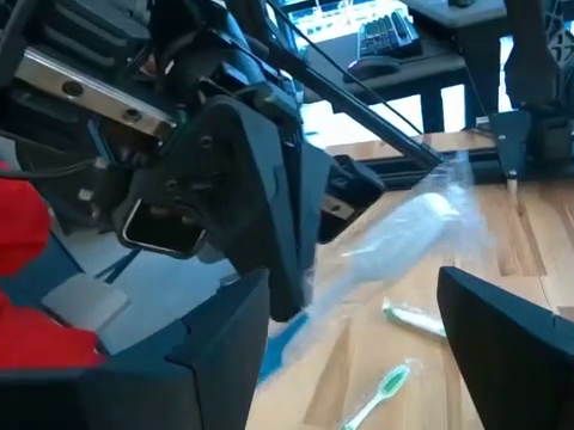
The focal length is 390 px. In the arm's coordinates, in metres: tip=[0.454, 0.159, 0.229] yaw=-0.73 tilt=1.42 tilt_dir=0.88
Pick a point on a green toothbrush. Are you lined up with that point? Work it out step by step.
Green toothbrush: pixel (394, 380)
Going straight down, the gripper lands: below the picture
Error right in the picture ≈ -0.004 m
Error up in the picture ≈ 0.123 m
Picture right, in the arm's axes = (cos(yaw), sin(yaw)) = (cos(-0.73), sin(-0.73)) = (0.745, -0.667)
Picture up, in the arm's axes = (-sin(yaw), cos(yaw)) = (0.667, 0.745)
Move = error right * picture right + error up * picture up = -0.004 * (0.745, -0.667) + 0.123 * (0.667, 0.745) = (0.079, 0.094) m
Goal = tip + move = (0.454, 0.159) + (0.079, 0.094) = (0.533, 0.253) m
Length of the move = sqrt(0.079^2 + 0.094^2) = 0.123 m
Lined up (within 0.02 m)? 0.123 >= 0.02, so no
